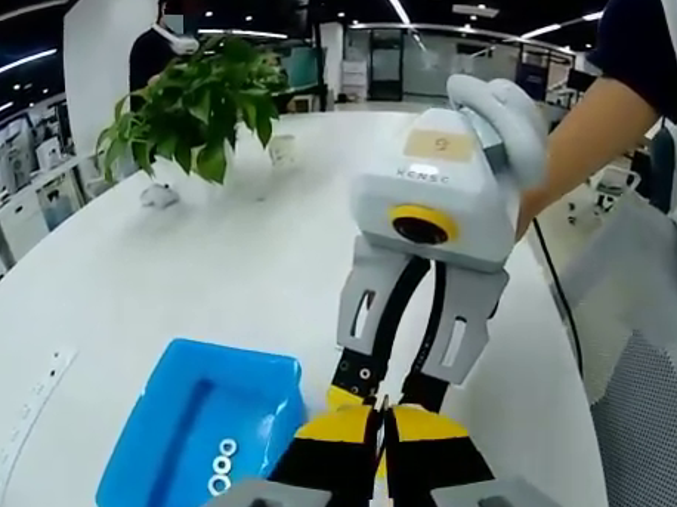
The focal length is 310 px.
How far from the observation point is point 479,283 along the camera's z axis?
0.147 m

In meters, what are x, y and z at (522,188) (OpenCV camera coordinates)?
(0.079, -0.029, 0.116)

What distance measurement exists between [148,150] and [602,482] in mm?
732

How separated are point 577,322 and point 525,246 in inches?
6.13

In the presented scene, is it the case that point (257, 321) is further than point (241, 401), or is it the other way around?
point (257, 321)

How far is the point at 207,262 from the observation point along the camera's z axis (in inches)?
17.04

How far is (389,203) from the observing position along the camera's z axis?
0.379ft

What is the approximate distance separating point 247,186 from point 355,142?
0.427m

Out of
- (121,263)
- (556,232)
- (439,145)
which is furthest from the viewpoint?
(556,232)

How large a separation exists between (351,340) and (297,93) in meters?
1.743

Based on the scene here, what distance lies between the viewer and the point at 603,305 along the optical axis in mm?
263

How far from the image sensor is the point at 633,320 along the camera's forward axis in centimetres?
22.0

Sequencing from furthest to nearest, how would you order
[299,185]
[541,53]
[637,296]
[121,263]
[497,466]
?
[541,53], [299,185], [121,263], [637,296], [497,466]

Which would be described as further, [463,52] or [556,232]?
[463,52]

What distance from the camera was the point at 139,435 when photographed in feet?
0.564

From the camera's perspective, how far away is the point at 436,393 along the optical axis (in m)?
0.139

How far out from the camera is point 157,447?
7.32 inches

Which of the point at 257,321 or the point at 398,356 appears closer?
the point at 398,356

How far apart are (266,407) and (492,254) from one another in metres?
0.215

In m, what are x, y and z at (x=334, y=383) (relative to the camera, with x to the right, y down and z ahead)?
(-0.003, 0.070, 0.158)

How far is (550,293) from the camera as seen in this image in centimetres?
32.2

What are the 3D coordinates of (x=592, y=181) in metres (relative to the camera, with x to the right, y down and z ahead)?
(1.756, -0.543, 1.618)

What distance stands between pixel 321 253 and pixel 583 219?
8.344 feet
